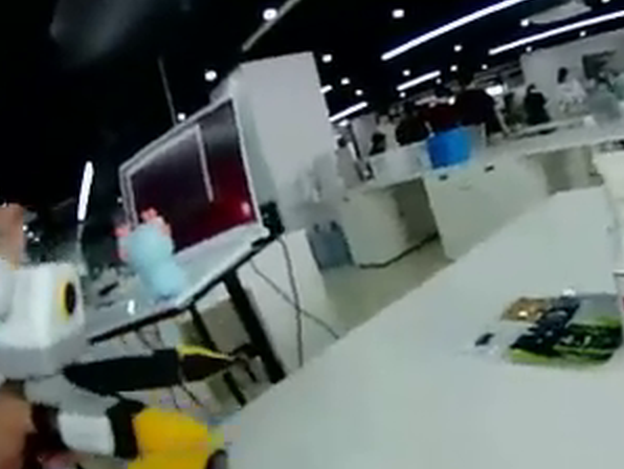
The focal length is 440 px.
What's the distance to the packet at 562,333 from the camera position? 39.6 centimetres
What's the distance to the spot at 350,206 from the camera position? 403.8 centimetres
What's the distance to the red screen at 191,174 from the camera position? 77.7 centimetres
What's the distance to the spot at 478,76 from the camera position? 502.3 centimetres
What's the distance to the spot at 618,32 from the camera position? 407.8 centimetres
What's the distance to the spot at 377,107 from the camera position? 550.3 centimetres
